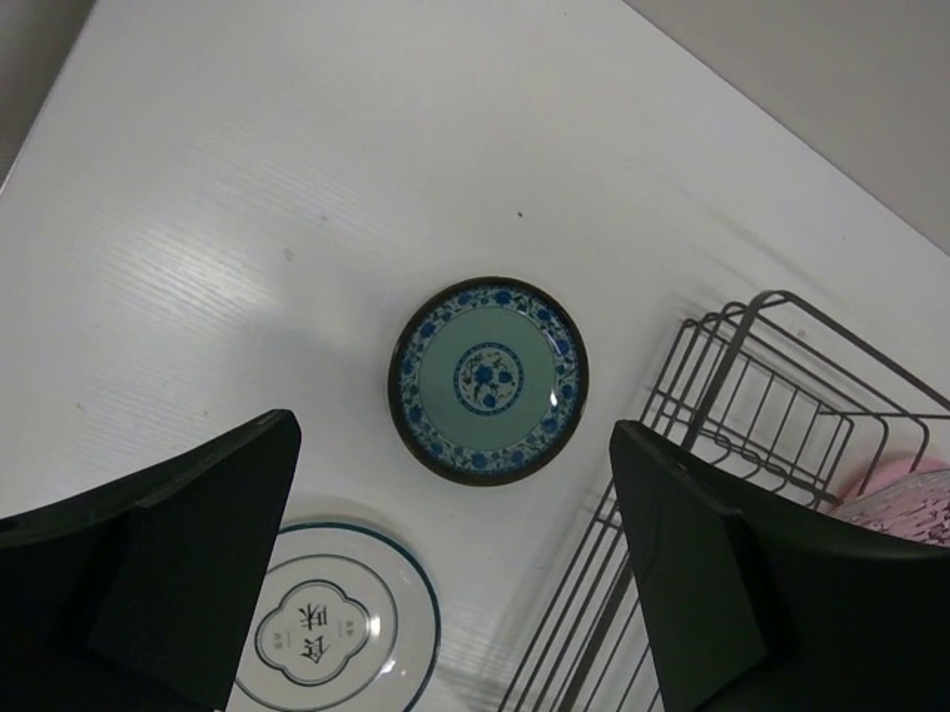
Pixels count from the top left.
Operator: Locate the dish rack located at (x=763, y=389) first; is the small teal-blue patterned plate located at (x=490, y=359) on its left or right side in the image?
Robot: Left
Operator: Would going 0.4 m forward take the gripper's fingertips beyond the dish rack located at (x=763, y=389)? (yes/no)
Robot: Yes
